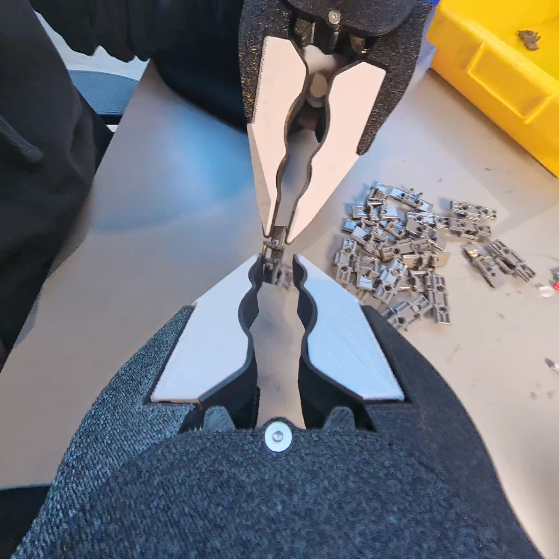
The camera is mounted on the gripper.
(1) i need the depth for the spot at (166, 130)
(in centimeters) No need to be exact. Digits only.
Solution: 24
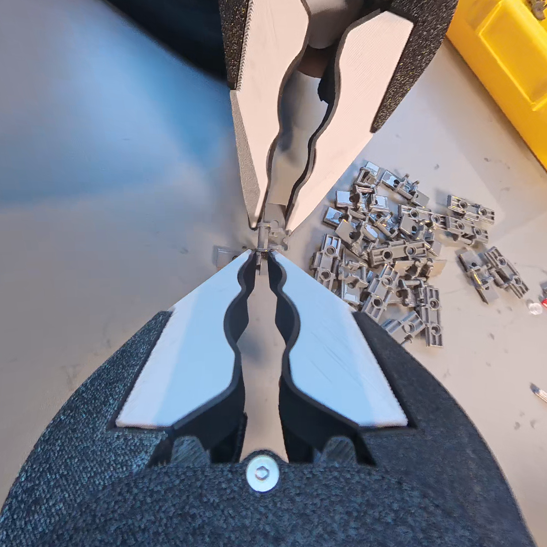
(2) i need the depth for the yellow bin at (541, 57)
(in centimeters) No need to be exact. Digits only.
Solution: 22
